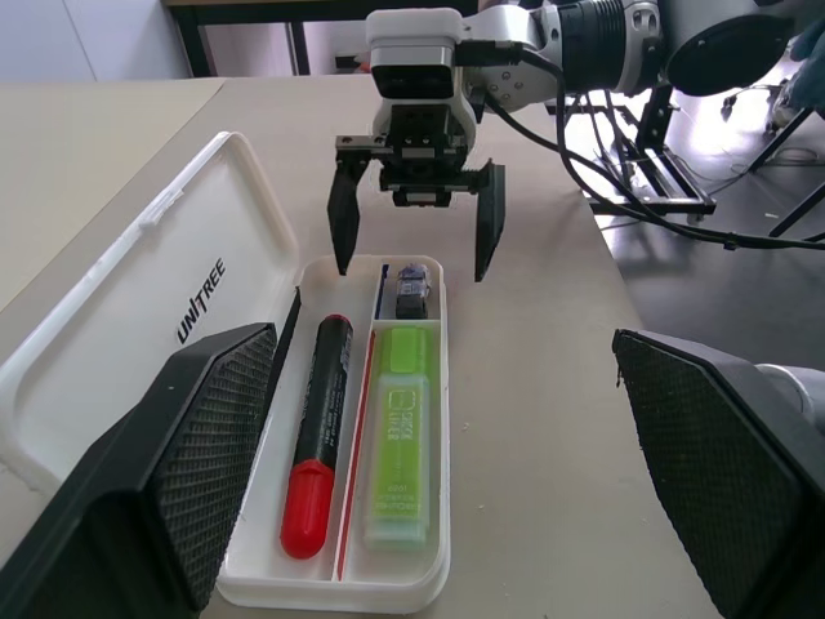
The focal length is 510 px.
Would someone who claims the dark logo lies left of the image centre be mistaken? no
Would rotating the camera to the left push the dark logo further from the centre of view? no
